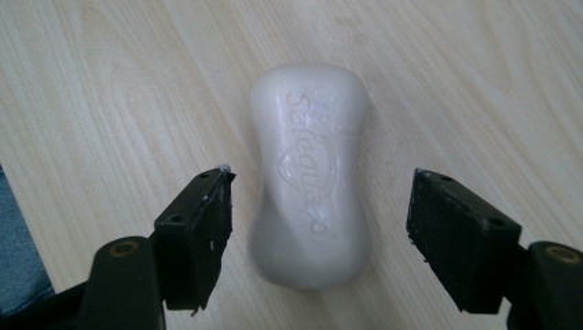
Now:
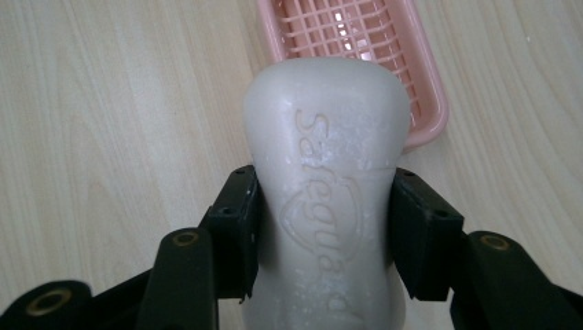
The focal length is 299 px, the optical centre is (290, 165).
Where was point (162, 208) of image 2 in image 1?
[170, 21]
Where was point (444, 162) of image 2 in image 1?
out of view
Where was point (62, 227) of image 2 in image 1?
[57, 62]
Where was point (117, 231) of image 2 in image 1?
[122, 55]
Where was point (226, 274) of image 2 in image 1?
on the gripper
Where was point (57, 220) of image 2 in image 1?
[49, 55]
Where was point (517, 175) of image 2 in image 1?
out of view
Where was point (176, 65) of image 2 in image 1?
out of view
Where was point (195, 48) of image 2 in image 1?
out of view
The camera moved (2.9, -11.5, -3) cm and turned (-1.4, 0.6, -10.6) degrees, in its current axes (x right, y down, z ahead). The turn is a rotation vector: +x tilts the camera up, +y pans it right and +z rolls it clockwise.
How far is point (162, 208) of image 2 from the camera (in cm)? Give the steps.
In image 1: (170, 21)
Lens distortion: small
Without the rotation = (170, 21) rotated by (1.4, -0.6, 10.6) degrees = (195, -9)
Disparity in y = -9 - 208 = -217 px
Pixels from centre = -9 - 165 = -174 px
Depth = (focal length * move down - pixels from centre * move ahead) / disparity = (299 * (-11.5) - (-174) * (-3)) / (-217) = (-3438.5 - 522) / (-217) = -3960.5 / (-217) = 18.3 cm
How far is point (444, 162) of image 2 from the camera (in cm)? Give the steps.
In image 1: out of view, so can't triangulate
Depth ~ 18.9 cm
